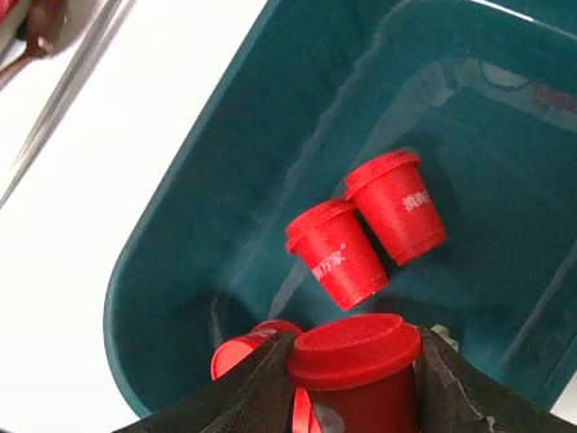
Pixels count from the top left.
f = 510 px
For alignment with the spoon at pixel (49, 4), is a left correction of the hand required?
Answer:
Yes.
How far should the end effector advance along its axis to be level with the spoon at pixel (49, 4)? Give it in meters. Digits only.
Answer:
0.226
